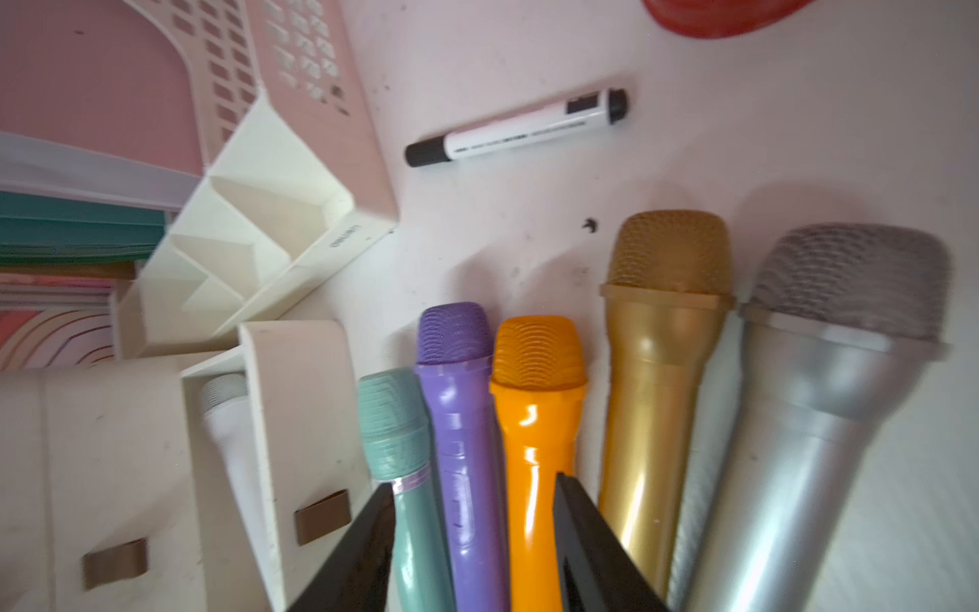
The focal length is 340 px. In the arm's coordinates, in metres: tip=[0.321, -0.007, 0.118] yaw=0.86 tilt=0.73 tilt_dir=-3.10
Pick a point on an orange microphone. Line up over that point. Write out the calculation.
Orange microphone: pixel (538, 381)
Spot straight below the gripper: (560, 431)
Error right in the image ≈ -0.008 m
Error up in the image ≈ 0.021 m
Image right, in the arm's axes = (cos(yaw), sin(yaw)) = (cos(0.86), sin(0.86)) = (0.652, 0.758)
Image up, in the arm's axes = (-sin(yaw), cos(yaw)) = (-0.758, 0.652)
Move = error right × image right + error up × image up = -0.008 × (0.652, 0.758) + 0.021 × (-0.758, 0.652) = (-0.021, 0.008) m
New position = tip + move = (0.321, -0.007) + (-0.021, 0.008) = (0.300, 0.001) m
Length of the move = √((-0.021)² + 0.008²) = 0.022 m
Lined up to begin with (within 0.02 m)? 0.022 ≥ 0.02, so no
